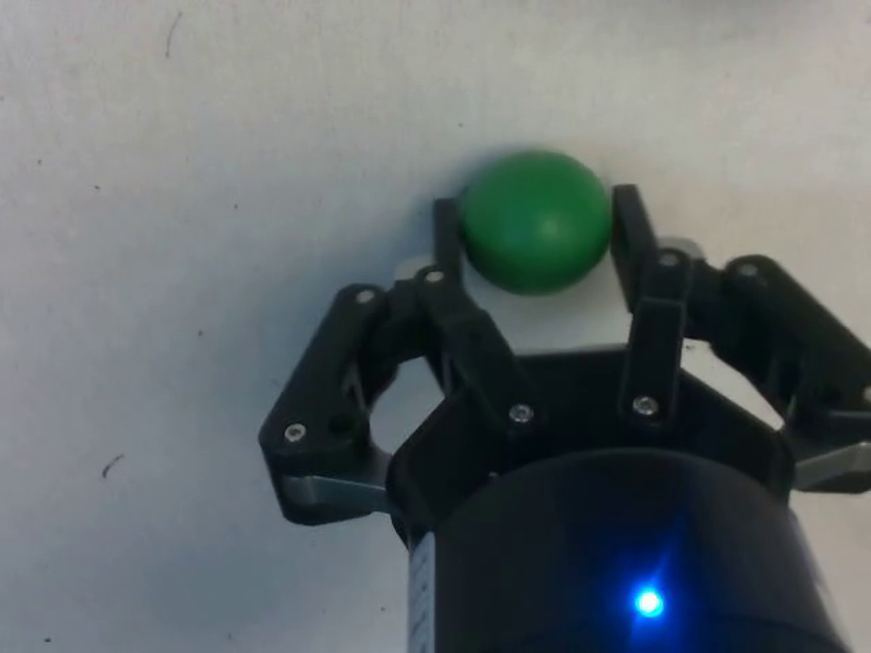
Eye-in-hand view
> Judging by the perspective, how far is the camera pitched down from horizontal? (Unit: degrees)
51
